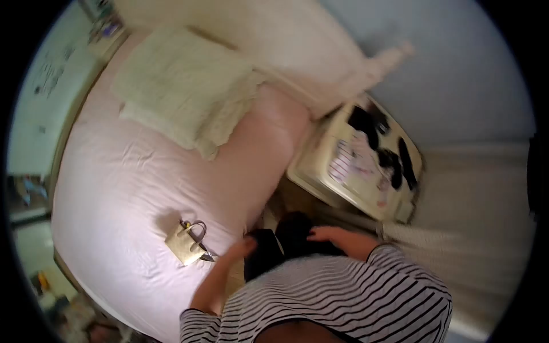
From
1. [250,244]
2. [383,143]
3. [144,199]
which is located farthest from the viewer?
[144,199]

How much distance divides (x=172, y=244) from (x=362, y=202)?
86.6cm

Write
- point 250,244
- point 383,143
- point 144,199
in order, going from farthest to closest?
1. point 144,199
2. point 383,143
3. point 250,244

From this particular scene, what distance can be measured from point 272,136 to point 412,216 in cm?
80.8

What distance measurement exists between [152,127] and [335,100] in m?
0.892

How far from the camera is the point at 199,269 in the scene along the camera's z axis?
2.594ft

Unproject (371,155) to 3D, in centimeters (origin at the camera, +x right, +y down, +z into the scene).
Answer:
(38.5, -8.7, 61.2)

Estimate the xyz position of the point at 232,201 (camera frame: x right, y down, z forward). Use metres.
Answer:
(-0.202, 0.121, 0.836)

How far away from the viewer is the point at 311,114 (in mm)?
875

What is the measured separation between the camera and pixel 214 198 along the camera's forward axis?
81.7 centimetres

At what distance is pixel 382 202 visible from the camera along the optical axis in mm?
624

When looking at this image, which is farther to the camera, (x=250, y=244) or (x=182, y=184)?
(x=182, y=184)

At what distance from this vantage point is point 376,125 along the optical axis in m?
0.612

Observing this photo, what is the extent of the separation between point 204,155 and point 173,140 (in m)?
0.177

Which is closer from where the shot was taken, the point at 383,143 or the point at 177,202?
the point at 383,143

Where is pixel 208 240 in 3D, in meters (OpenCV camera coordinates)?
(-0.325, 0.315, 0.789)

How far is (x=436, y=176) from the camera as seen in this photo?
2.087ft

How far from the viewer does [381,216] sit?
0.619 meters

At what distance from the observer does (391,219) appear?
2.052 feet

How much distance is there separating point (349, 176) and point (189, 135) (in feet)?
2.211

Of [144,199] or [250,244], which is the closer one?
[250,244]

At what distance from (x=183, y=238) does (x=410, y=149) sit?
1181mm

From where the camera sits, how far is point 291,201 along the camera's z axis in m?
1.264
